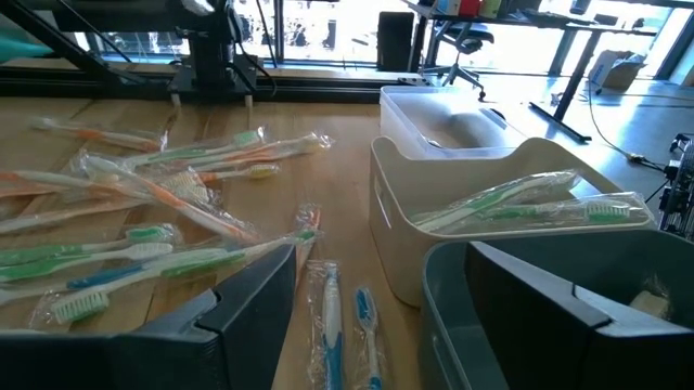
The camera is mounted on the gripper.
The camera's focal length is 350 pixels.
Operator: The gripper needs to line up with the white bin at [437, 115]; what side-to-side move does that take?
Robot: right: 11.2 centimetres
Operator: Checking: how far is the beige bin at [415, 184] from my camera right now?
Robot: 35.4 centimetres
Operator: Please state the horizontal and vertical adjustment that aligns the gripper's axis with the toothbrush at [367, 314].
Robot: left: 0.2 centimetres; down: 11.1 centimetres
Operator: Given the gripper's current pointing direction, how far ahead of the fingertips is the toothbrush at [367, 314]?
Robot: 10.7 centimetres
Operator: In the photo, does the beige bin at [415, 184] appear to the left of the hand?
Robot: no
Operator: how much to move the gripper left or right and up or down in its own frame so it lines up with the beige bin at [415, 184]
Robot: right: 5.1 centimetres; down: 5.9 centimetres
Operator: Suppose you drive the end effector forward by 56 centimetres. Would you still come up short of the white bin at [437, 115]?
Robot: no
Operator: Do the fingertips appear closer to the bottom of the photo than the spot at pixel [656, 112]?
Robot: yes
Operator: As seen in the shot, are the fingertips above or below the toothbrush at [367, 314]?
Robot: above
